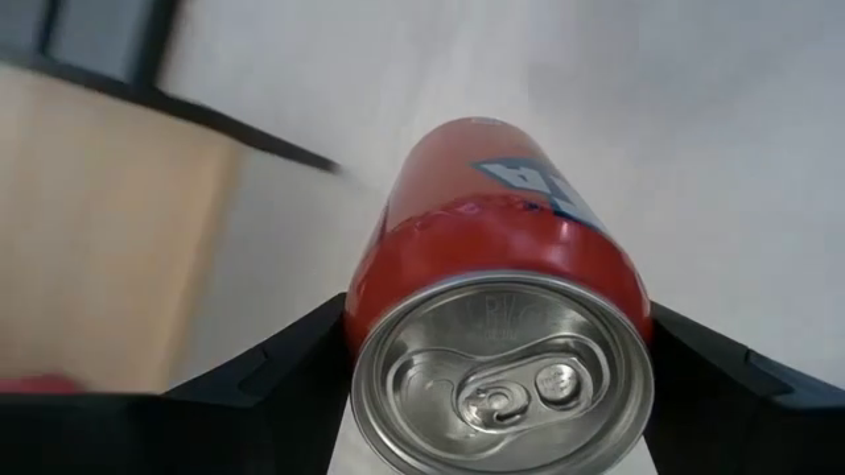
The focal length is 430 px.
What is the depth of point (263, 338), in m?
0.407
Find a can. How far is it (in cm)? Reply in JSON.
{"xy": [497, 322], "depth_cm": 8.7}
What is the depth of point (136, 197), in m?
0.260
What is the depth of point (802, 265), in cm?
33.9
